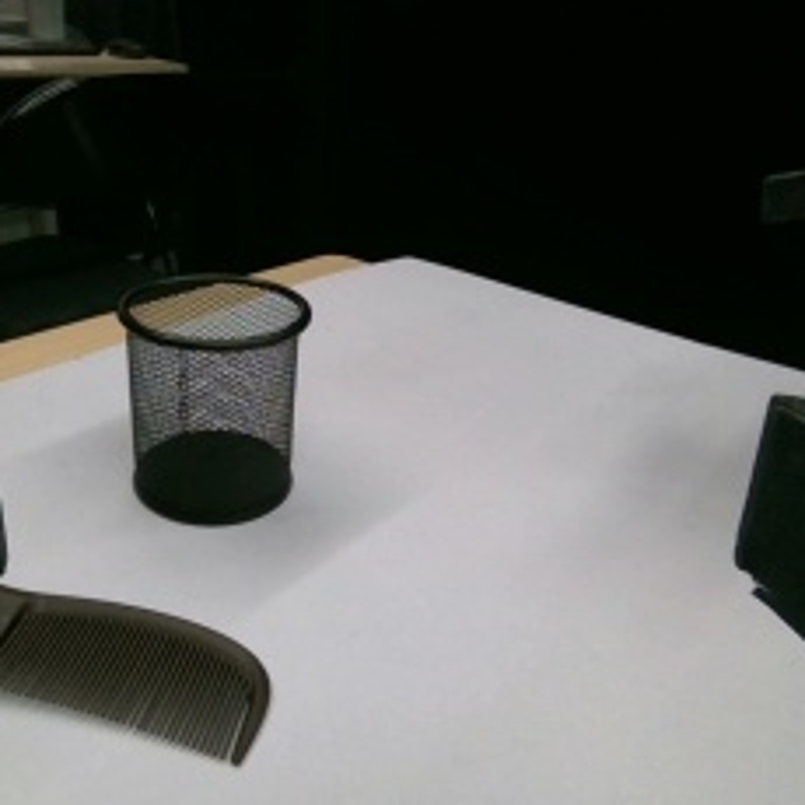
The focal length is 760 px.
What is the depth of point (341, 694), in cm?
28.7
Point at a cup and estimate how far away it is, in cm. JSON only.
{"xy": [236, 390], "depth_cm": 33.9}
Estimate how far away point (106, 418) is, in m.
0.454
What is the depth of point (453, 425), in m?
0.480
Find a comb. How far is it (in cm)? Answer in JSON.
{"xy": [124, 663], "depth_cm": 28.5}
